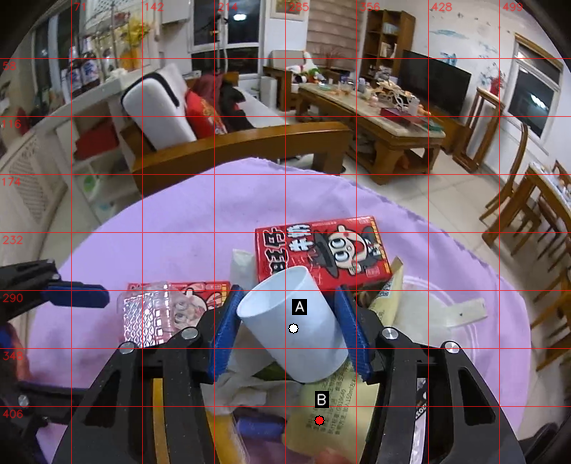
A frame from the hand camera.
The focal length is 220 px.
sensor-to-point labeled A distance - 88 mm
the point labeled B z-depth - 82 mm
